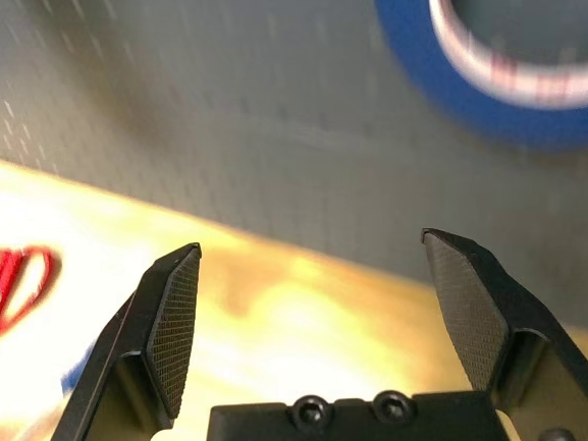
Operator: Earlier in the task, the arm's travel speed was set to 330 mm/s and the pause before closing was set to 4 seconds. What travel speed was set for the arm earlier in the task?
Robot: The arm's travel speed was set to 330 mm/s.
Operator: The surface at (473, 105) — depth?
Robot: 177 mm.
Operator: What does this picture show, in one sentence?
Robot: A black two-fingered gripper is open above a dark speckled surface and a bright wooden-looking one, with a blue tape roll at the top right and a red looped object at the left.
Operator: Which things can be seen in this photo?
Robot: A roll of blue tape, a red looped object, a small blue item, a dark grey speckled surface, a light wooden-looking surface and two black gripper fingers.
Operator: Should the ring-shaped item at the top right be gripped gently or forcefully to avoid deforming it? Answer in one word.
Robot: Gently
